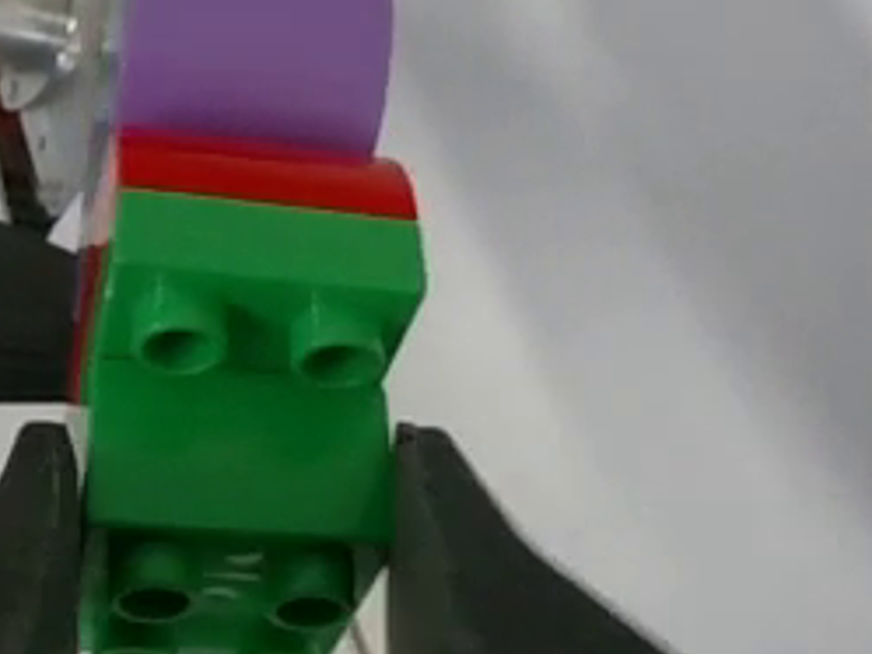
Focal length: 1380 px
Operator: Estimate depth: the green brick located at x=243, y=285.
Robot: 14 centimetres
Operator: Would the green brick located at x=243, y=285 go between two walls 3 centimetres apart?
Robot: yes
